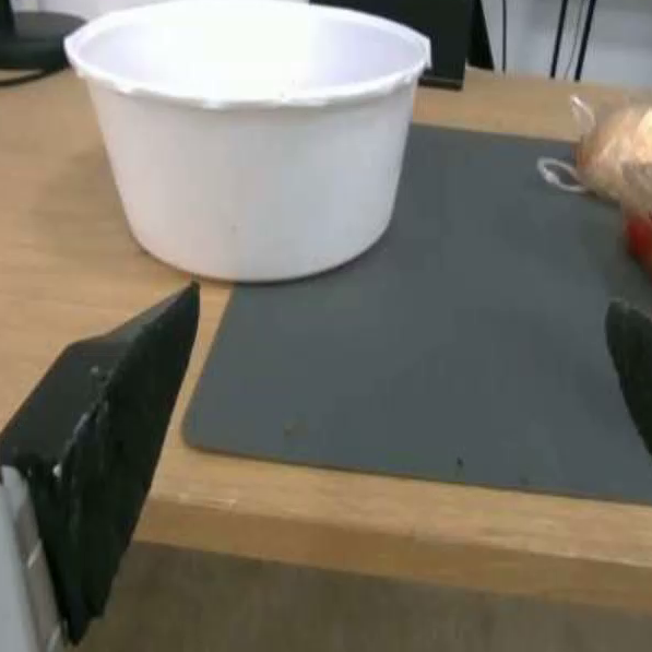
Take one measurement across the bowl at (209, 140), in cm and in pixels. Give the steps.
Physical size ≈ 17.8 cm
Endpoints: (103, 140), (406, 140)
Size in the image = 406 − 103 = 303 px
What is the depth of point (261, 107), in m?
0.254
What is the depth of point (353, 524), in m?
0.208
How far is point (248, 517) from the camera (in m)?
0.210
